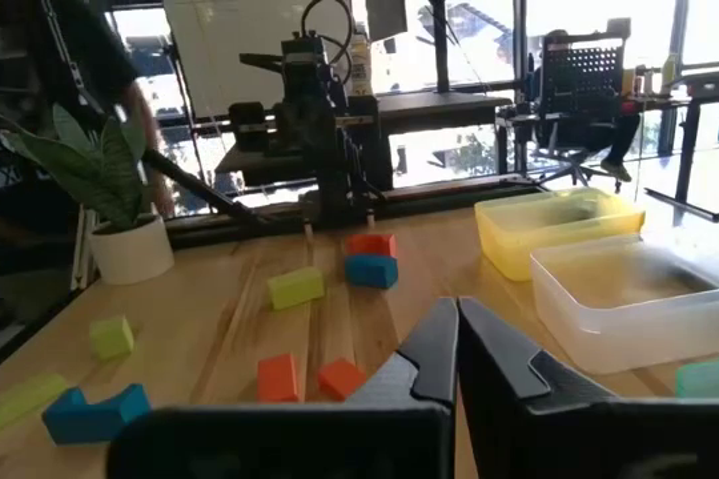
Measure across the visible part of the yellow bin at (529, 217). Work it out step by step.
True span ≈ 19.7 cm
Edges: (481, 244), (643, 219)
Apparent span = sqrt((643 - 481)^2 + (244 - 219)^2) = 164 px
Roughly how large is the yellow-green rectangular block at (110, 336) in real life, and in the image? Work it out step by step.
True span ≈ 3.8 cm
Edges: (107, 320), (115, 356)
Apparent span = sqrt((115 - 107)^2 + (356 - 320)^2) = 37 px
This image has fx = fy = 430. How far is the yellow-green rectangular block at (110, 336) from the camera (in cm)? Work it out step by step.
Depth = focal length * true span / apparent span = 430 * 3.8 / 37 = 44.2 cm
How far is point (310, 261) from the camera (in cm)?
62.1
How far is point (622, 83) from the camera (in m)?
2.483
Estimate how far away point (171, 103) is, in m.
3.168
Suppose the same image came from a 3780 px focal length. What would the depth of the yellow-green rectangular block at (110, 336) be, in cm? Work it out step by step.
Depth = focal length * true span / apparent span = 3780 * 3.8 / 37 = 388.2 cm
